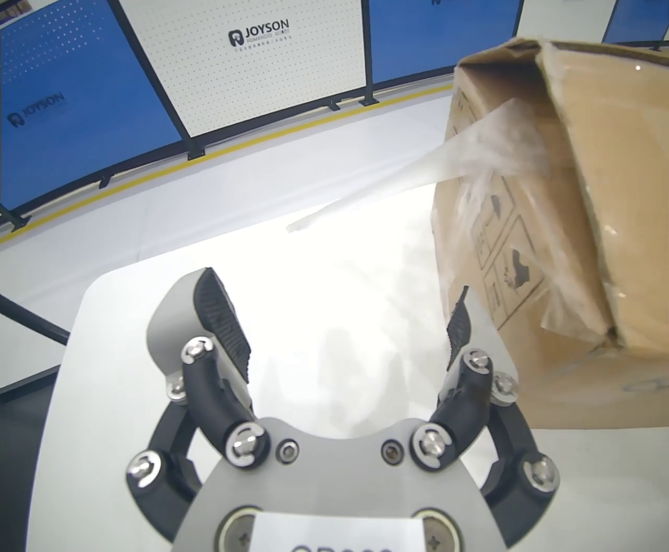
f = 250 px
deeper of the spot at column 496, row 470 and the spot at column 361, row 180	the spot at column 361, row 180
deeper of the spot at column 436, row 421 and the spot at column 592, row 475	the spot at column 592, row 475
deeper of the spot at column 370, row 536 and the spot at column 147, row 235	the spot at column 147, row 235
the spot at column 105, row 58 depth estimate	55 inches
